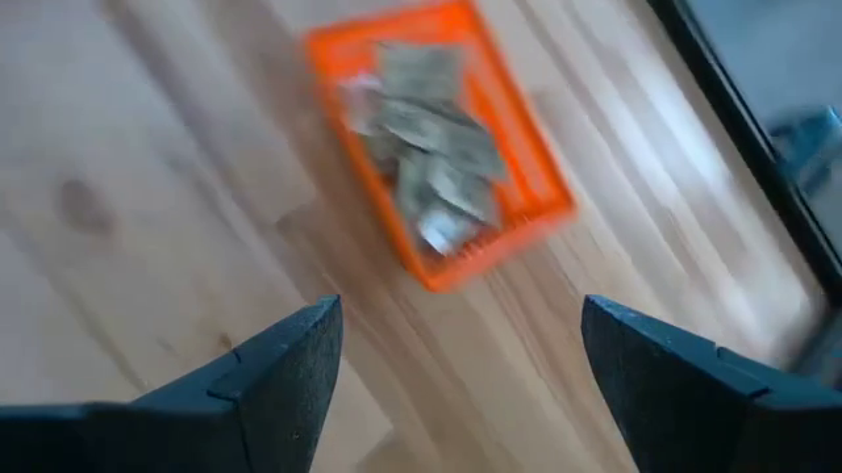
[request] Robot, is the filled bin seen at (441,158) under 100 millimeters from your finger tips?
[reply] No
